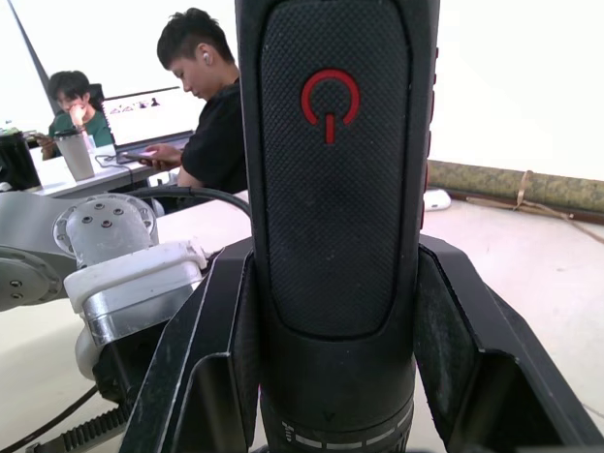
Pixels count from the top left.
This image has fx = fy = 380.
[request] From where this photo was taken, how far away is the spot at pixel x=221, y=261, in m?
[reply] About 0.078 m
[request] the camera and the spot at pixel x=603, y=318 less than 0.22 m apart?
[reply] No
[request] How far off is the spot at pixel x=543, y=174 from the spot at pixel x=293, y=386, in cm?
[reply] About 58.1 cm
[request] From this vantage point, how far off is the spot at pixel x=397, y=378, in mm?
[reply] About 82 mm
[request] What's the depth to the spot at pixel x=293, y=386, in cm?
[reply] About 8.2 cm
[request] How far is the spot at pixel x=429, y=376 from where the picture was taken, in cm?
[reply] About 7.3 cm
